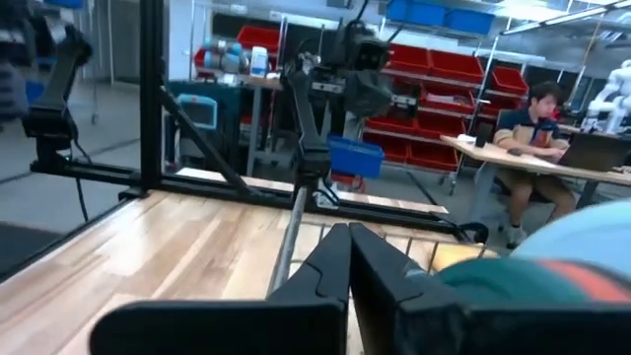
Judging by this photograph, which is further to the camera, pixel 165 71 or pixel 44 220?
pixel 44 220

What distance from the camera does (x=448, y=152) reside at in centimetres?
357.2

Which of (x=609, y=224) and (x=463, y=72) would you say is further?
(x=463, y=72)

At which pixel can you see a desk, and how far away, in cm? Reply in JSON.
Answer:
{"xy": [501, 155], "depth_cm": 211.8}

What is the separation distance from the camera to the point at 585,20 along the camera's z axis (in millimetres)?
4113

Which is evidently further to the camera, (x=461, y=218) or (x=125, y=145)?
(x=125, y=145)

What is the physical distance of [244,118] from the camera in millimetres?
2744

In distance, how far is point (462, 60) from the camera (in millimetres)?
3366

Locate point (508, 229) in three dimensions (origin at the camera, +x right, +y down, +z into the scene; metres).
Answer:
(1.634, 0.428, 2.713)

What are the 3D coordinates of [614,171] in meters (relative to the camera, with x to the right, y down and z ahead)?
(1.970, -0.054, 2.095)

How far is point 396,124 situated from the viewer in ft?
11.392

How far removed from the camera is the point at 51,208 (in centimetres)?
207.6

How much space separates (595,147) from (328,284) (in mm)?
2619

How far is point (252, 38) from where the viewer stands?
3.610m

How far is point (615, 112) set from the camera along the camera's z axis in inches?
102.31

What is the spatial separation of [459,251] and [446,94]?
3261 millimetres

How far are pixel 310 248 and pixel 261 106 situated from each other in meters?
2.126

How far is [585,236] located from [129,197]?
0.766m
